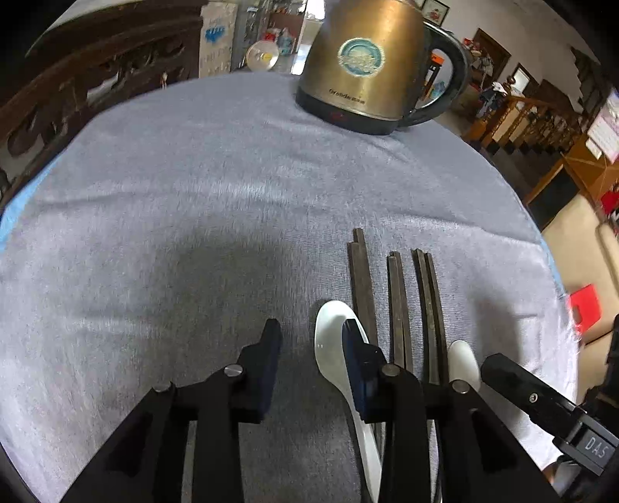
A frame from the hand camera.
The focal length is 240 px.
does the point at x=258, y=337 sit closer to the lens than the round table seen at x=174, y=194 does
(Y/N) Y
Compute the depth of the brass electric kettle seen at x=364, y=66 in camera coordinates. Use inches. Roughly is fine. Looks like 7 in.
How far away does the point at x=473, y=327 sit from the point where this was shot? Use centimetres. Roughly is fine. Its depth is about 16 cm.
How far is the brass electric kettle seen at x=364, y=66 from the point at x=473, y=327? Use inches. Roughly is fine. They're about 11 in apart.
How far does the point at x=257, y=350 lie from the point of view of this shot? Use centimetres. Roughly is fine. 9 cm.
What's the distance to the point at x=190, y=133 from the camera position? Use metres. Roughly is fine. Somewhere near 0.19 m.
